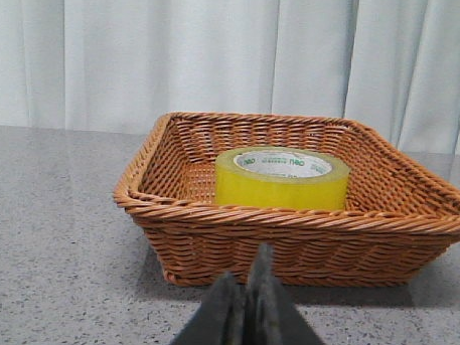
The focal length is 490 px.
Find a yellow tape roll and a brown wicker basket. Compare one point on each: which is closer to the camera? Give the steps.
Yellow tape roll: pixel (254, 176), depth ≈ 36.9 cm
Brown wicker basket: pixel (376, 234), depth ≈ 30.2 cm
Compare the depths: 30.2 < 36.9
Closer to the camera: brown wicker basket
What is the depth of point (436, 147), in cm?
81.2
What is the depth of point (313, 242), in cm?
30.9
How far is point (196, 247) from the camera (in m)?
0.311
